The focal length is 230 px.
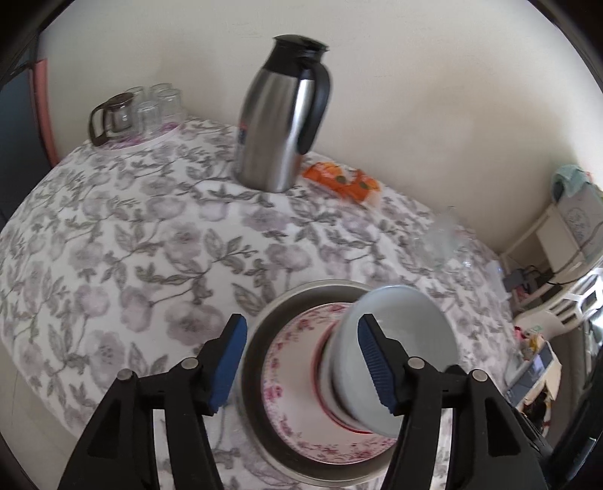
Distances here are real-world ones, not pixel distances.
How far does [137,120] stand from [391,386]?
0.602 metres

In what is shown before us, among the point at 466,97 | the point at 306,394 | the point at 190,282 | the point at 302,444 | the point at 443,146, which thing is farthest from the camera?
the point at 443,146

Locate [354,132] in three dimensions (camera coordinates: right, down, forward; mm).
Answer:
(130, -308, 492)

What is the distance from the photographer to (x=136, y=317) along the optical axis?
0.753 ft

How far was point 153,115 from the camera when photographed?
37.1cm

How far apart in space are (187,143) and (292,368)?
0.497 meters

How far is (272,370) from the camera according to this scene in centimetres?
20.7

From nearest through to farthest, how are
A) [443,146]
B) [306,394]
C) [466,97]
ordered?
[306,394]
[466,97]
[443,146]

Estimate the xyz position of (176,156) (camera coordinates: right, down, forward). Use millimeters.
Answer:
(-261, -215, 400)

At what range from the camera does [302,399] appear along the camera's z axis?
20.8cm

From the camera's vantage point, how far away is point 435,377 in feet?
0.210

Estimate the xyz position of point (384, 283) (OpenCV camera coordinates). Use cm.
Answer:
(13.8, 4.0, 36.3)

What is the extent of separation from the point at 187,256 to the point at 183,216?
0.074 meters

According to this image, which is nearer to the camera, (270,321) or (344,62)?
(270,321)

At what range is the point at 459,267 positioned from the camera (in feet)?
1.478

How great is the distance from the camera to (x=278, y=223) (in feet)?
1.194

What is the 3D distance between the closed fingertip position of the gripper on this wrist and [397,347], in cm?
6.0

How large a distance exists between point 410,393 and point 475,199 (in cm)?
68.8

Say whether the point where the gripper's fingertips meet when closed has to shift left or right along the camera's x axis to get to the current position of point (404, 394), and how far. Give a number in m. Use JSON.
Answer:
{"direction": "right", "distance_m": 0.036}

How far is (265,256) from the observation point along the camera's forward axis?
331mm

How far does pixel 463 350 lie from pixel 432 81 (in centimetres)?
56.1

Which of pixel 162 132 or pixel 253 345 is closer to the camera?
pixel 253 345

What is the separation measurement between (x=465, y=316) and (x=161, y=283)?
21.17 inches

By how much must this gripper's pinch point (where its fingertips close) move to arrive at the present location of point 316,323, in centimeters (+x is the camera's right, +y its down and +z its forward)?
(1.8, 3.7, 12.2)

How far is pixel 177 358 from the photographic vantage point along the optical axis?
222mm

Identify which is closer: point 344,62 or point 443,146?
point 344,62

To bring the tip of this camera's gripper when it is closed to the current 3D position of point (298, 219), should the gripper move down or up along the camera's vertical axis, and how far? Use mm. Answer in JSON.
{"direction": "up", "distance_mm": 100}
